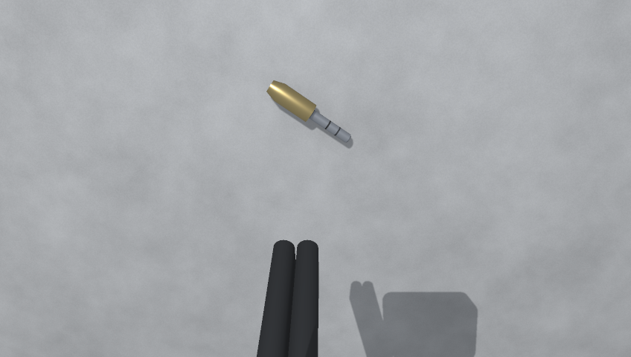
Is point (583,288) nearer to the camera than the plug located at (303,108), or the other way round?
The plug located at (303,108)
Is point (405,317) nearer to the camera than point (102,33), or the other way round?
Point (102,33)
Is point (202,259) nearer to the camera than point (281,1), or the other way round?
Point (281,1)
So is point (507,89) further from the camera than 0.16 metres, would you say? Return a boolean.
True
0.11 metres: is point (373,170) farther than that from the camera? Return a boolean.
True
